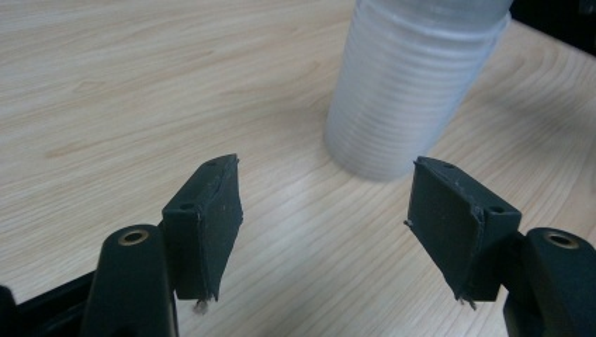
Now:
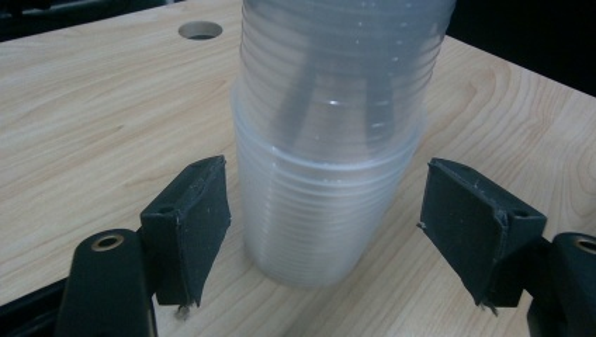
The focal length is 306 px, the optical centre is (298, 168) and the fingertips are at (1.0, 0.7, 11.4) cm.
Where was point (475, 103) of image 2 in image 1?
[524, 70]
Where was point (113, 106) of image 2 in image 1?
[202, 36]
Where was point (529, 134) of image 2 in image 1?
[573, 99]
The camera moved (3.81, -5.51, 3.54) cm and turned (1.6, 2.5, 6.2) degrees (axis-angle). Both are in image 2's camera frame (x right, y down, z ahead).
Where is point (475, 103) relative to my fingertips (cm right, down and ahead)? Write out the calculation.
Same point in image 1: (524, 70)
Lens distortion: small
Corrected for the turn = (524, 70) rotated by (-1.6, -2.5, -6.2) degrees = (491, 60)
Disparity in y = 60 − 103 = -43 px
Pixels from centre = 60 − 168 = -108 px
Depth = (focal length × move down − pixels from centre × move ahead) ÷ disparity = (306 × (-5.51) − (-108) × 3.54) ÷ (-43) = (-1686.06 − (-382.32)) ÷ (-43) = -1303.74 ÷ (-43) = 30.3 cm
Right of the camera ≈ 17.8 cm
Down from the camera ≈ -6.6 cm
From the fingertips = (right, down, depth) − fingertips = (17.8, -6.6, 30.3) − (1.0, 0.7, 11.4) = (16.8, -7.3, 18.9) cm
Between the fingers? no
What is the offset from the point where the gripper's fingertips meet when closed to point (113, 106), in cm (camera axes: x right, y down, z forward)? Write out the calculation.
Same point in image 1: (202, 36)
Lens distortion: small
Corrected for the turn = (202, 36) rotated by (-1.6, -2.5, -6.2) degrees = (175, 56)
Disparity in x = 175 − 113 = 62 px
Pixels from centre = 175 − 298 = -123 px
Depth = (focal length × move right − pixels from centre × move ahead) ÷ disparity = (306 × 3.81 − (-123) × 3.54) ÷ 62 = (1165.86 − (-435.42)) ÷ 62 = 1601.28 ÷ 62 = 25.8 cm
Right of the camera ≈ -15.7 cm
Down from the camera ≈ -5.4 cm
From the fingertips = (right, down, depth) − fingertips = (-15.7, -5.4, 25.8) − (1.0, 0.7, 11.4) = (-16.7, -6.1, 14.4) cm
Between the fingers? no
